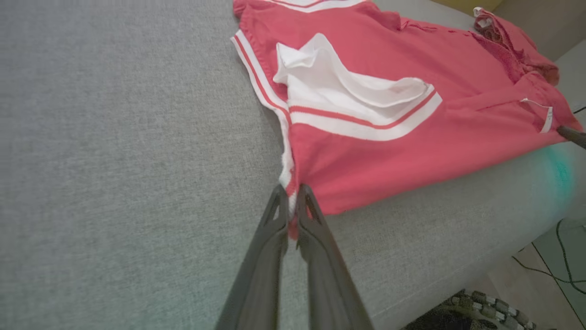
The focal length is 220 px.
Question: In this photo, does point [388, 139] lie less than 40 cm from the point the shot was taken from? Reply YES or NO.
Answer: YES

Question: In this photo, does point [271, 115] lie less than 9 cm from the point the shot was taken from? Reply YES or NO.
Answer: NO

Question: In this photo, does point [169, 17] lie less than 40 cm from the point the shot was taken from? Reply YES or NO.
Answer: YES

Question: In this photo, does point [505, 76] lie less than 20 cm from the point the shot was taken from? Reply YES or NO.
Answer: NO

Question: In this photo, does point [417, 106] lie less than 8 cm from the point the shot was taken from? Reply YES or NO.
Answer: NO

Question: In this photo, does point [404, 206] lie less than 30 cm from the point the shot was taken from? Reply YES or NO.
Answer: YES

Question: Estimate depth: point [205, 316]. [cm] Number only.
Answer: 11.3

